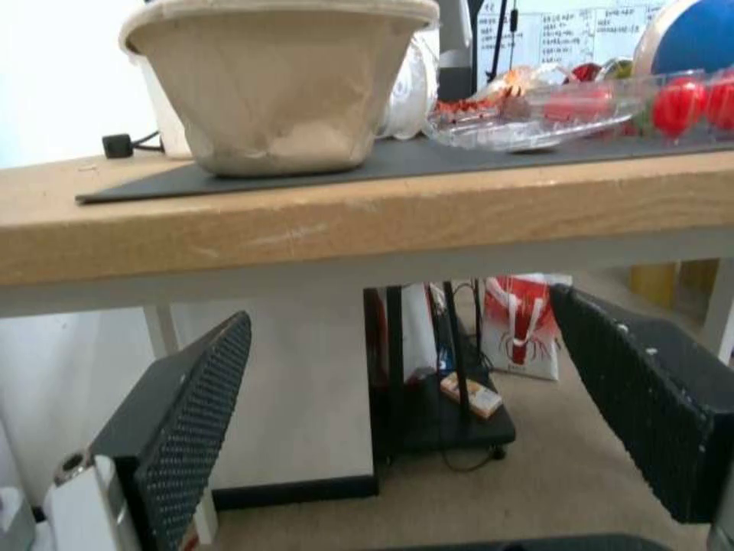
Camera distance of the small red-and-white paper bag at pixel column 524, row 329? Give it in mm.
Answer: Somewhere near 1341 mm.
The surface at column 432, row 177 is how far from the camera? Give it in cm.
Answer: Estimated at 18.4 cm.
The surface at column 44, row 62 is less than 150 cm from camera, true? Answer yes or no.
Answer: Yes.
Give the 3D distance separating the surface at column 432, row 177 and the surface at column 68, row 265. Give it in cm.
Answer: 17.1 cm
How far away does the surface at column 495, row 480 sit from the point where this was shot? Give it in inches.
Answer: The surface at column 495, row 480 sits about 40.4 in away.
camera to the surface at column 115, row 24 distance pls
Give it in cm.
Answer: About 70.7 cm.
